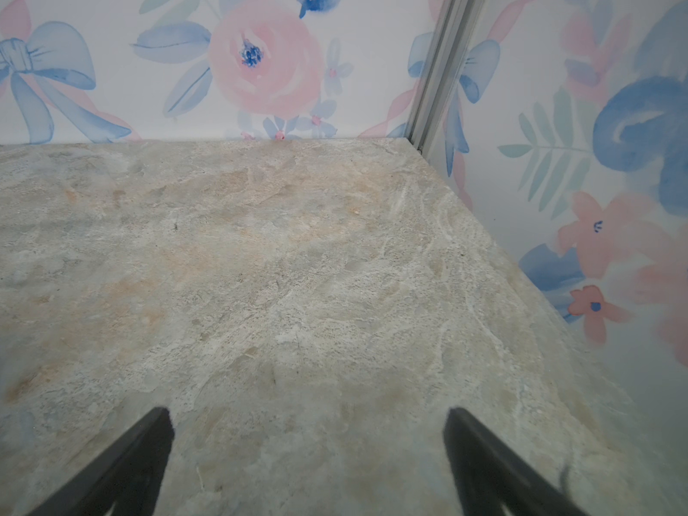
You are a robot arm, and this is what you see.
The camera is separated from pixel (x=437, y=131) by 18.2 in.
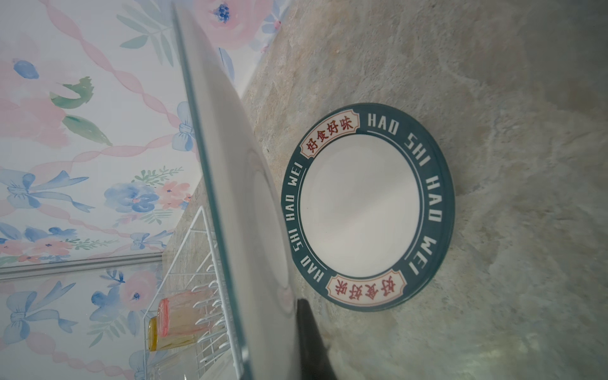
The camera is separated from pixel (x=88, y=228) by 26.8 in.
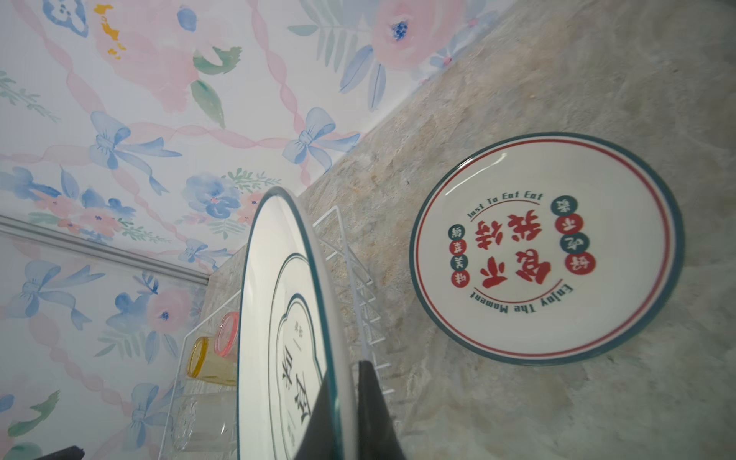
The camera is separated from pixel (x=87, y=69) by 17.0 in.
